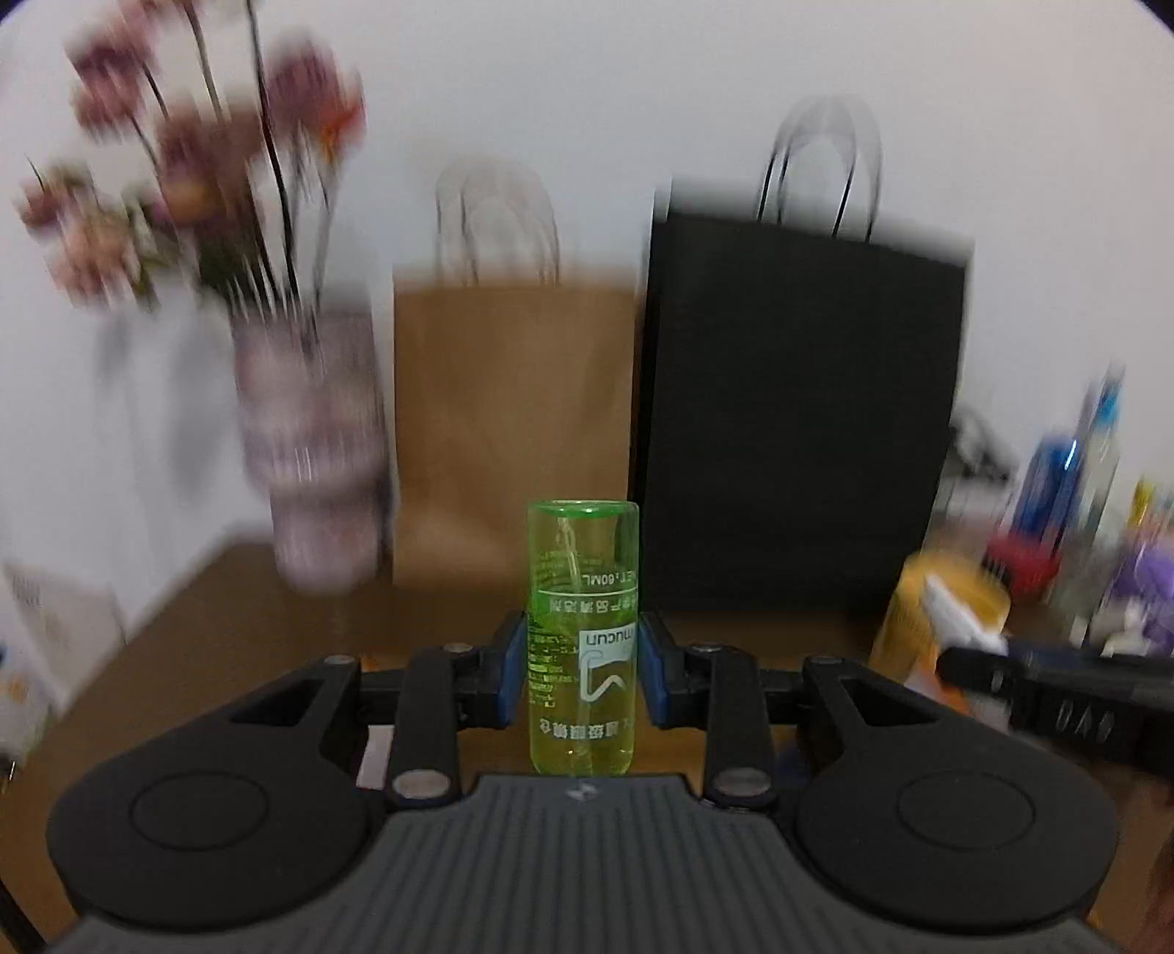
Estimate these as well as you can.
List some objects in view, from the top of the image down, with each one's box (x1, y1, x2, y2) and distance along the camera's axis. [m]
1. pink flower: [266, 40, 344, 133], 0.222 m
2. pink flower: [158, 101, 263, 227], 0.224 m
3. black paper bag: [631, 209, 966, 610], 0.376 m
4. brown paper bag: [393, 284, 638, 595], 0.429 m
5. pink vase: [234, 308, 388, 592], 0.380 m
6. blue can: [1012, 435, 1081, 545], 0.479 m
7. red object: [983, 534, 1060, 600], 0.450 m
8. yellow cup: [869, 550, 1010, 682], 0.335 m

